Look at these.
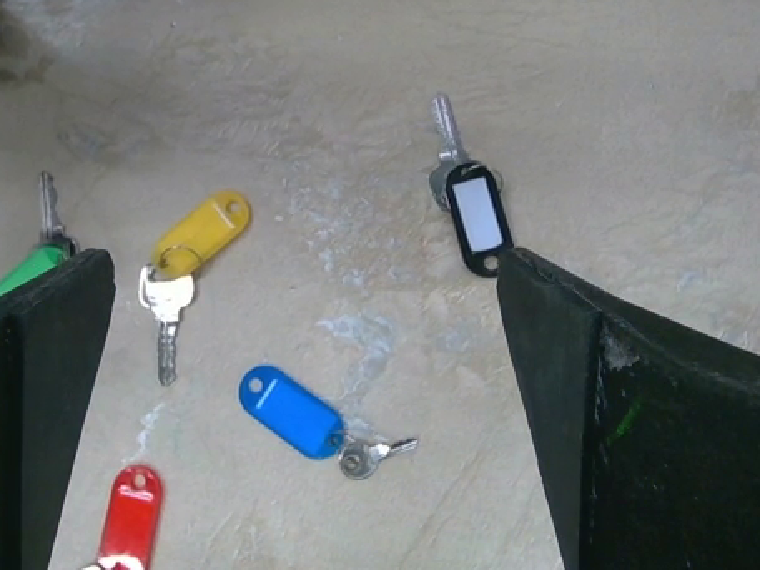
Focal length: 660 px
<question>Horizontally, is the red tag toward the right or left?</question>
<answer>Left.</answer>
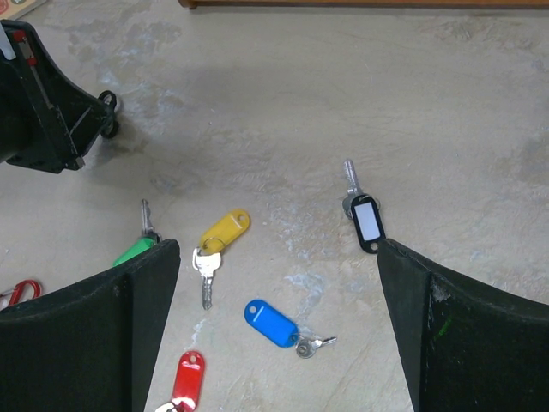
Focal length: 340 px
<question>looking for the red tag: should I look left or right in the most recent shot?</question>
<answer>Left.</answer>
